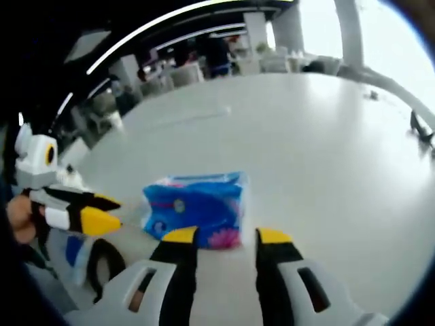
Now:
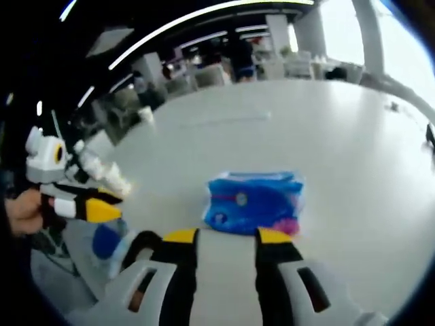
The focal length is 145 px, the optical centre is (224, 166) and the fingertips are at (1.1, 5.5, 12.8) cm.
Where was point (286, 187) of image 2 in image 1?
[224, 192]
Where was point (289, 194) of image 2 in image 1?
[229, 199]
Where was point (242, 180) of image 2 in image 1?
[186, 184]
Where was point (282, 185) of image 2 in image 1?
[220, 190]
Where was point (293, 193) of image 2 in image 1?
[234, 198]
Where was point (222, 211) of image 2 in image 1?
[161, 219]
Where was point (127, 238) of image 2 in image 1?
[85, 247]
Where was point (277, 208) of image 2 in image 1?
[219, 215]
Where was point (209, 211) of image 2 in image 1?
[150, 219]
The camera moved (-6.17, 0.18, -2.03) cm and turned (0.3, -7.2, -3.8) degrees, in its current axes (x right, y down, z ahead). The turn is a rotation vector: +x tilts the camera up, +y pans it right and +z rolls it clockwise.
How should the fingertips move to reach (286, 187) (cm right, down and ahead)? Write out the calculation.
Match in image 1: (224, 192)
Lens distortion: too large to triangulate
Depth by eye ≈ 17.3 cm
Right of the camera ≈ 8.0 cm
Down from the camera ≈ 2.8 cm
Offset = (right, down, depth) - fingertips = (8.0, 2.8, 17.3) - (1.1, 5.5, 12.8) = (6.9, -2.7, 4.5) cm
If I closed now, would that point be between the fingertips? no
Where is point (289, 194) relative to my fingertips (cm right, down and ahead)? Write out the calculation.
Match in image 1: (229, 199)
Lens distortion: too large to triangulate
Depth by eye ≈ 16.9 cm
Right of the camera ≈ 8.4 cm
Down from the camera ≈ 3.6 cm
Offset = (right, down, depth) - fingertips = (8.4, 3.6, 16.9) - (1.1, 5.5, 12.8) = (7.3, -1.9, 4.1) cm
If I closed now, would that point be between the fingertips? no
